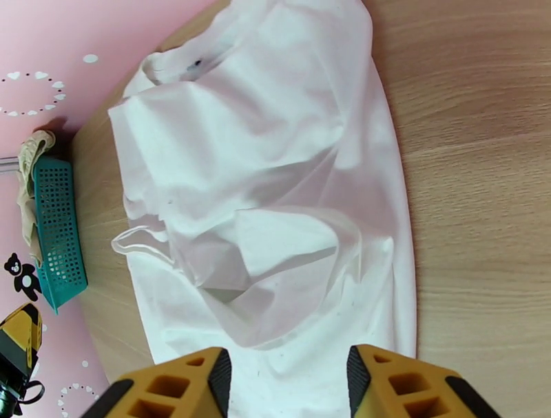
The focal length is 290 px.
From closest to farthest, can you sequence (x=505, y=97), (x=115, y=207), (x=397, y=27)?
(x=505, y=97) < (x=397, y=27) < (x=115, y=207)

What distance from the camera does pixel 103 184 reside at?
0.382 metres

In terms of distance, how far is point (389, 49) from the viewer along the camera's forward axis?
15.3 cm

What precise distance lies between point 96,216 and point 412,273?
1.568 ft

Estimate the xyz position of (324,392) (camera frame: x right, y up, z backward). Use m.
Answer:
(0.029, -0.138, -0.194)

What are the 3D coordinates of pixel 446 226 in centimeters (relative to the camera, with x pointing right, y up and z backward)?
(9.4, -0.6, -15.2)

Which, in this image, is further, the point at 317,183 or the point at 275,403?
the point at 275,403

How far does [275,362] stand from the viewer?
0.212 meters

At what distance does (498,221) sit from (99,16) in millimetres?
390

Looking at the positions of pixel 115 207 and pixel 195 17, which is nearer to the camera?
pixel 195 17

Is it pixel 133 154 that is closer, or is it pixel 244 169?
pixel 244 169

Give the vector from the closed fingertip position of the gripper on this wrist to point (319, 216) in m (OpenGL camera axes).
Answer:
(0.015, 0.049, -0.068)

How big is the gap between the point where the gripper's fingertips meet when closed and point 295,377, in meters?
0.139

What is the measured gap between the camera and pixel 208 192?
0.224 metres

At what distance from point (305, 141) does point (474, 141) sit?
0.354 feet

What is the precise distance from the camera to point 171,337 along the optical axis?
0.263m

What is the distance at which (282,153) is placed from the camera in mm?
192

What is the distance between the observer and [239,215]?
188 mm

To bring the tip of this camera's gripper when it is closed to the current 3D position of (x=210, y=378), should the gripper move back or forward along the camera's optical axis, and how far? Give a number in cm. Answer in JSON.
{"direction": "back", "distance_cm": 2.2}

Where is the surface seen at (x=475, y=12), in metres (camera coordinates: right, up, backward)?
(0.122, 0.131, -0.114)

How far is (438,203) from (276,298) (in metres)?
0.119

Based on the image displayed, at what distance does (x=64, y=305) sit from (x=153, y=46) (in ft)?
2.311

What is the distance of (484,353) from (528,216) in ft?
0.308

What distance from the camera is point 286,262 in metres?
0.184

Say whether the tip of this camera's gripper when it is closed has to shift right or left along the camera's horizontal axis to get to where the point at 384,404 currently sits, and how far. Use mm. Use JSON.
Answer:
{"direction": "right", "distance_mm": 21}

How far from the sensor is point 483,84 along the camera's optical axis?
0.126 metres

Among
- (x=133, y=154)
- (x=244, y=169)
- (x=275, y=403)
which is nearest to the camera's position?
(x=244, y=169)
